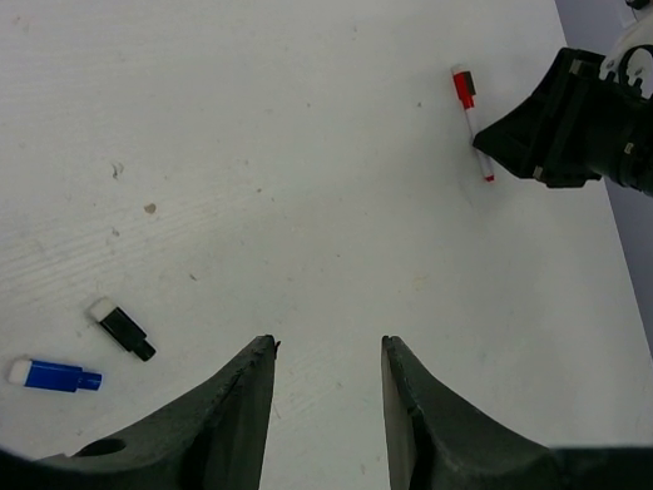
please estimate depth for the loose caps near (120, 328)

10.5 inches

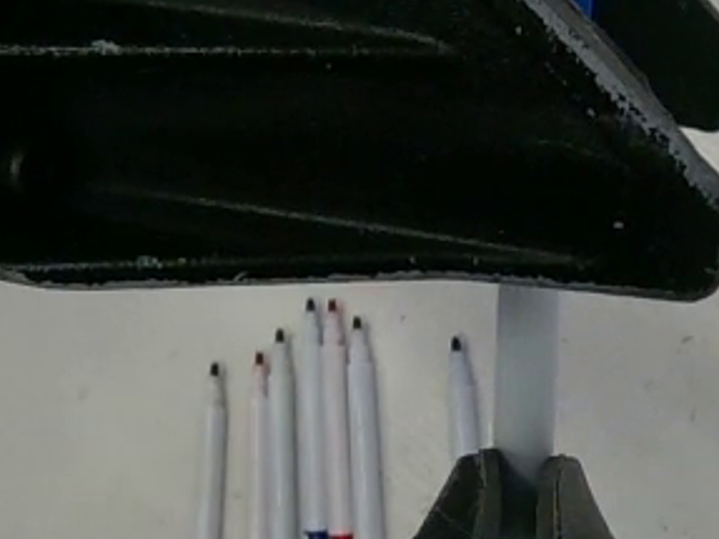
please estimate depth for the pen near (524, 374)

5.3 inches

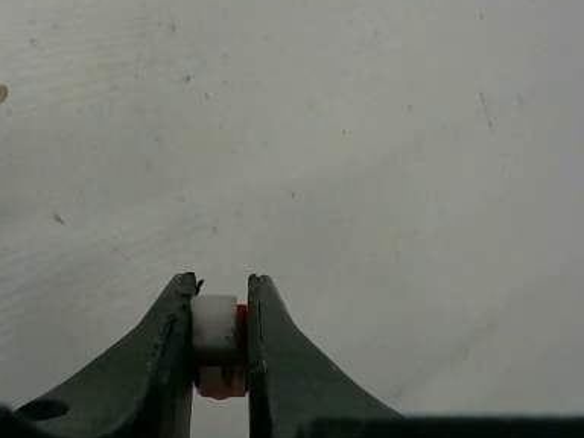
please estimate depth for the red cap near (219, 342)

4.7 inches

